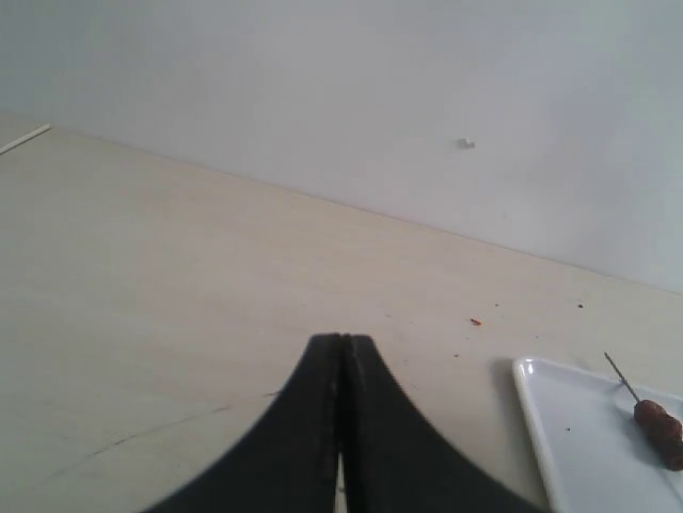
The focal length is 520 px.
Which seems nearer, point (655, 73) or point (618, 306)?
point (655, 73)

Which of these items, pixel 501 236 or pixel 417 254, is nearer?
pixel 417 254

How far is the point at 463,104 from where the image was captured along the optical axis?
2.065ft

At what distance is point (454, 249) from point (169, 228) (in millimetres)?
350

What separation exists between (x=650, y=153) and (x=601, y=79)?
0.120 meters

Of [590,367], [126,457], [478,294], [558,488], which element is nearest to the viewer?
[126,457]

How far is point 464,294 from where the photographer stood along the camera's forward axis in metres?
0.583

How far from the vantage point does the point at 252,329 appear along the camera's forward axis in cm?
44.0

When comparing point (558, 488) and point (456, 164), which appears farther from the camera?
point (456, 164)

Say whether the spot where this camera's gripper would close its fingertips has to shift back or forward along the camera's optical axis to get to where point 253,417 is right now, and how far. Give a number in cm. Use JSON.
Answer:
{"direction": "forward", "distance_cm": 24.3}

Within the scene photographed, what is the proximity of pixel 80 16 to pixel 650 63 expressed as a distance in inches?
25.15

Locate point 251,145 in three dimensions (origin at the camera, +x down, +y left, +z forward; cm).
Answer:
(-11.0, 11.3, 66.8)

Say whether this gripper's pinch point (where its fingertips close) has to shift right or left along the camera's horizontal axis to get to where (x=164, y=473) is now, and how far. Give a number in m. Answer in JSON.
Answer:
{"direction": "left", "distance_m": 0.105}

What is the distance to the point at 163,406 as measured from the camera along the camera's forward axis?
0.352 metres

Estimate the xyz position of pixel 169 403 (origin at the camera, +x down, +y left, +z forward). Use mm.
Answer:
(115, 115, 356)

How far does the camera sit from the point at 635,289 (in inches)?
27.96

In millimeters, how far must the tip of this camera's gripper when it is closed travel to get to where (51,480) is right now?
258

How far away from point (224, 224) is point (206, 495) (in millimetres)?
534

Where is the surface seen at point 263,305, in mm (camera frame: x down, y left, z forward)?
(66, 70, 475)

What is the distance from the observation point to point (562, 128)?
64.0 centimetres

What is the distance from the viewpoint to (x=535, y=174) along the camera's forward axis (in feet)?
2.206

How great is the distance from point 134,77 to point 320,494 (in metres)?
0.651

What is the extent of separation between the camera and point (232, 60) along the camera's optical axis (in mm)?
610

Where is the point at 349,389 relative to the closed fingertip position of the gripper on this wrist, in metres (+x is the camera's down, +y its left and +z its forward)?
(-0.004, 0.000, -0.027)

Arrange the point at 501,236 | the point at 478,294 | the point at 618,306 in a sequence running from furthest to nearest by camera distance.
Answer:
1. the point at 501,236
2. the point at 618,306
3. the point at 478,294

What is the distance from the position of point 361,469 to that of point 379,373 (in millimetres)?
27

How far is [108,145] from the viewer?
682 millimetres
